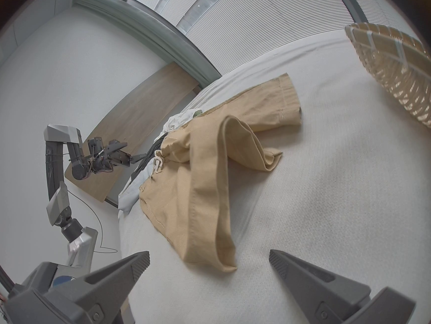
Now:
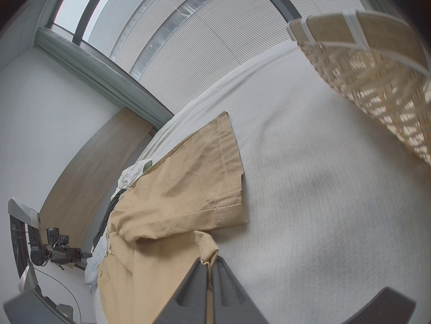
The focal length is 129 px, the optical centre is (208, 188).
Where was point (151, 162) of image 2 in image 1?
[201, 110]
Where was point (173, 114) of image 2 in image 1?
[221, 74]
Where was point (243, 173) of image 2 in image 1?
[300, 109]
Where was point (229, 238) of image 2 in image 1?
[290, 141]
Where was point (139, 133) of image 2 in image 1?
[184, 88]
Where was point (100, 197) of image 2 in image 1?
[140, 142]
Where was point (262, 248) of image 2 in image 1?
[315, 144]
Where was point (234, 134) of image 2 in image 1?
[294, 88]
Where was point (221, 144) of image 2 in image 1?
[284, 93]
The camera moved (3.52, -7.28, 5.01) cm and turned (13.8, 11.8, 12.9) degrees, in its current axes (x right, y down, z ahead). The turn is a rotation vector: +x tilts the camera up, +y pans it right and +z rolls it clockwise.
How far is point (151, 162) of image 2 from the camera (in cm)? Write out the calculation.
In image 1: (201, 110)
Lens distortion: too large to triangulate
Estimated depth ~ 51.2 cm
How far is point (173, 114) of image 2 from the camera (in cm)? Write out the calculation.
In image 1: (221, 74)
Lens distortion: too large to triangulate
Estimated depth ~ 122.5 cm
